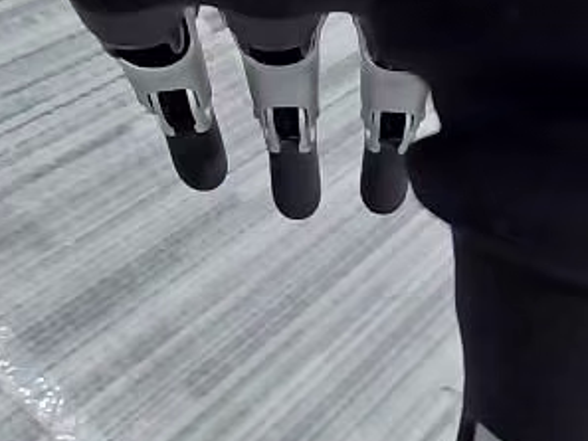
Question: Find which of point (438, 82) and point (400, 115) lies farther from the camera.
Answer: point (400, 115)

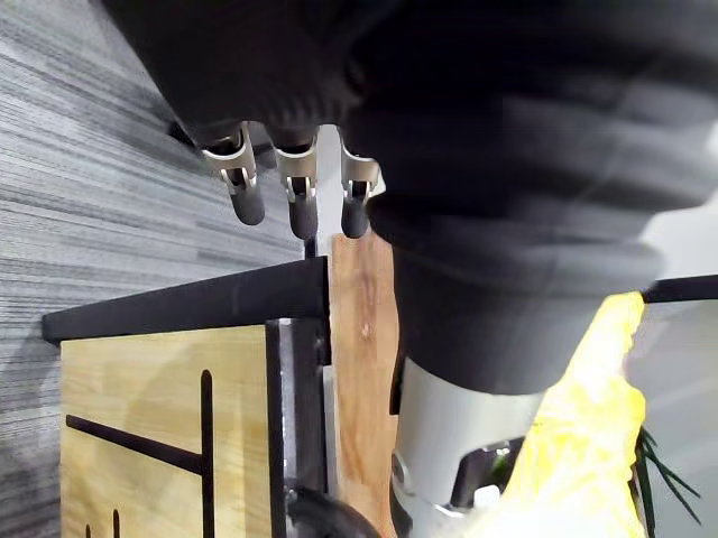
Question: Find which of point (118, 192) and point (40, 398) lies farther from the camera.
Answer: point (118, 192)

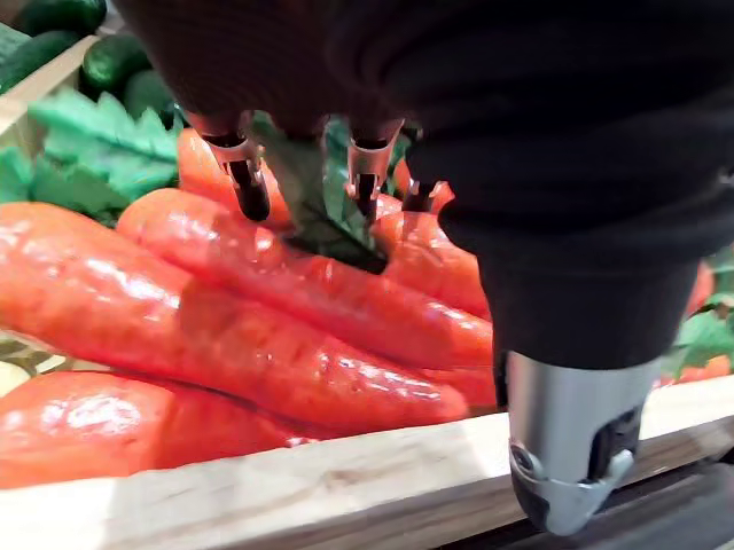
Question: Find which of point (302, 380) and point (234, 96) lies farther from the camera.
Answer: point (302, 380)

